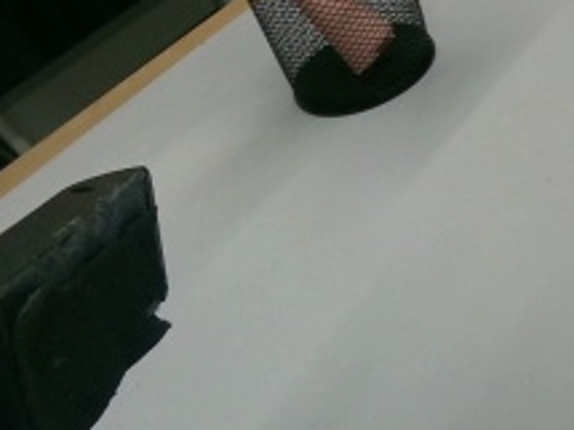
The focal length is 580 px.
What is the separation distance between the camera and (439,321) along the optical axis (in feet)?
0.605

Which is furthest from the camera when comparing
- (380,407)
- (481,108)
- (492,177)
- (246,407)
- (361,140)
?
(361,140)

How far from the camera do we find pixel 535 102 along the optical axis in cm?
24.4

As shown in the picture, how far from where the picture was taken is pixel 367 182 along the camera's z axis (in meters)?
0.254

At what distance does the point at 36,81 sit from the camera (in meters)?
1.657

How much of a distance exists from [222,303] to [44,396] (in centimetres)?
16.7

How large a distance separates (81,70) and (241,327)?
1659 millimetres

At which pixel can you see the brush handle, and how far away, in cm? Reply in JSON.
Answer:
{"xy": [316, 1], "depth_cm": 26.5}

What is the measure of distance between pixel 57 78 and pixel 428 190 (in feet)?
5.397

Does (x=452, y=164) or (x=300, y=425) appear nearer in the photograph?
(x=300, y=425)

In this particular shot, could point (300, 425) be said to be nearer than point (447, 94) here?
Yes

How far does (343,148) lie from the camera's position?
282 millimetres

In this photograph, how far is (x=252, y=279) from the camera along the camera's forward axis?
24.1 cm

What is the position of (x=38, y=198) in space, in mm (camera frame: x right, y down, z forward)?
(-150, -10, 385)

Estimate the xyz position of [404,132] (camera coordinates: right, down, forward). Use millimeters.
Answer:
(56, -39, 270)

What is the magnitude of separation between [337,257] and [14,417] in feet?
0.544

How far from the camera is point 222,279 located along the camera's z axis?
24.9 cm

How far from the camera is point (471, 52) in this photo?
297 millimetres
